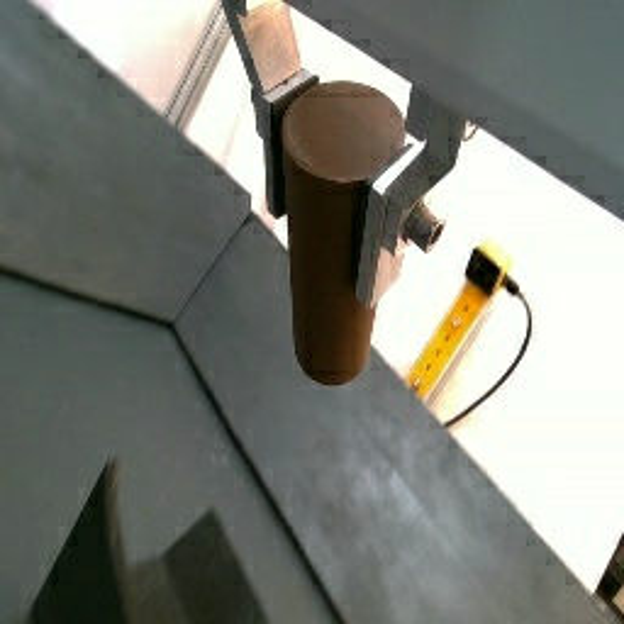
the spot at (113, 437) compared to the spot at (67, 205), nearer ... the spot at (113, 437)
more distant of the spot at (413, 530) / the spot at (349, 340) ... the spot at (413, 530)
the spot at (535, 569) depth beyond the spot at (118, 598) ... 20cm
